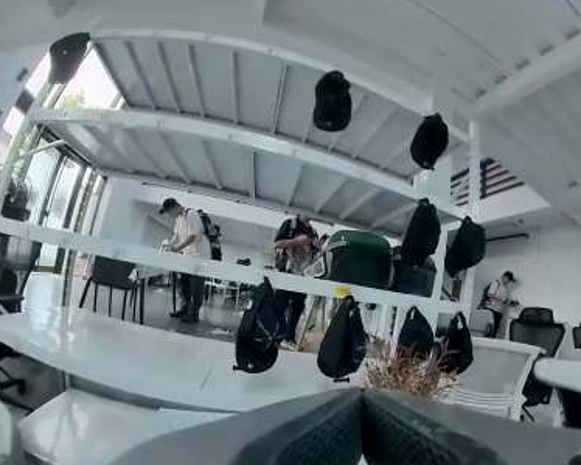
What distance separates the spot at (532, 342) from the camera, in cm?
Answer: 112.5
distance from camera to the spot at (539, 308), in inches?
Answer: 47.8
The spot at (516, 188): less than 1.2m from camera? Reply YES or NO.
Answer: NO.
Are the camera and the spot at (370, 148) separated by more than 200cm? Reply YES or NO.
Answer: NO.
